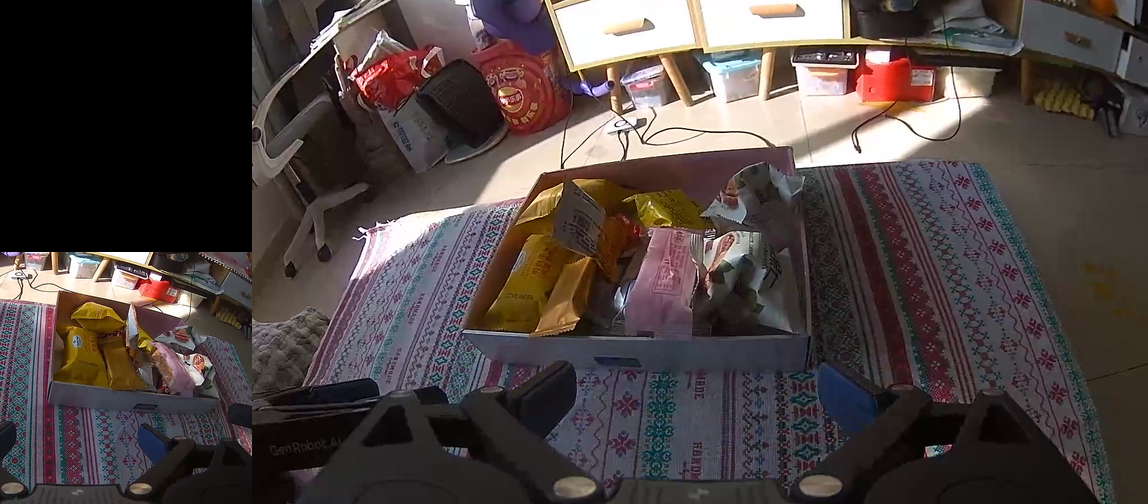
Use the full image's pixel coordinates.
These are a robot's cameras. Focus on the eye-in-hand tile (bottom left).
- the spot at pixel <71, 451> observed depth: 230mm
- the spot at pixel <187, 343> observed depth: 339mm
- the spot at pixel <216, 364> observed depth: 460mm
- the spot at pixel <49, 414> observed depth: 245mm
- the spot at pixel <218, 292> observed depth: 1183mm
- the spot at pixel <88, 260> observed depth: 1032mm
